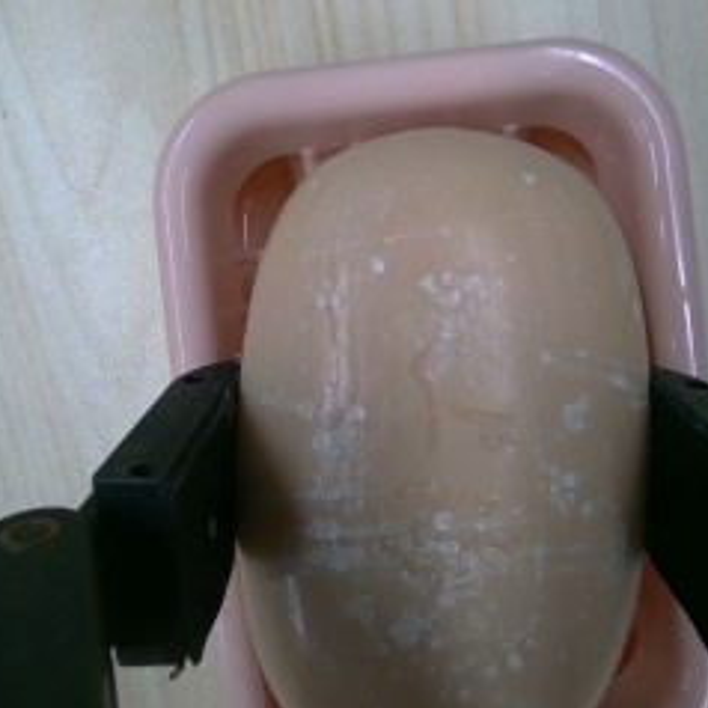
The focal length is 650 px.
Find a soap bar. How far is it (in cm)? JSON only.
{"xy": [444, 370], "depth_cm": 7.1}
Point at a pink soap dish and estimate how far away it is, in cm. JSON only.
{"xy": [554, 93], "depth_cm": 10.3}
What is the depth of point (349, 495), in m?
0.071
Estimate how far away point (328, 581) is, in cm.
7.2
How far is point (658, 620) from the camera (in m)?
0.113
